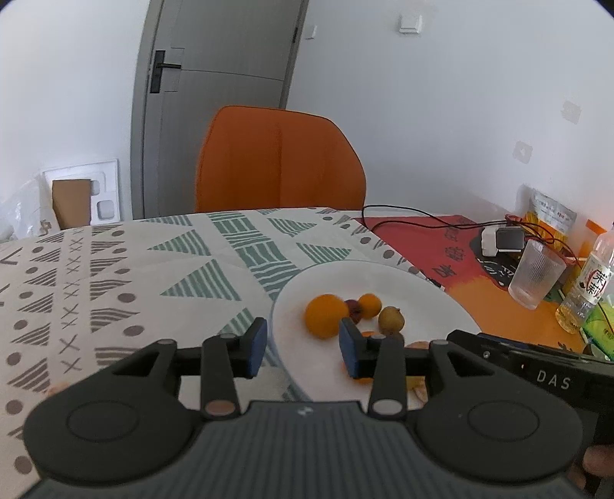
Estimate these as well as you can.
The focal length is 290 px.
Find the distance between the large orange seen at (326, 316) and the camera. Approx. 229 millimeters.
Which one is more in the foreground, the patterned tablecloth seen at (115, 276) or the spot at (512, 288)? The patterned tablecloth seen at (115, 276).
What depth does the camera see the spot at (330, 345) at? Approx. 237 millimeters.
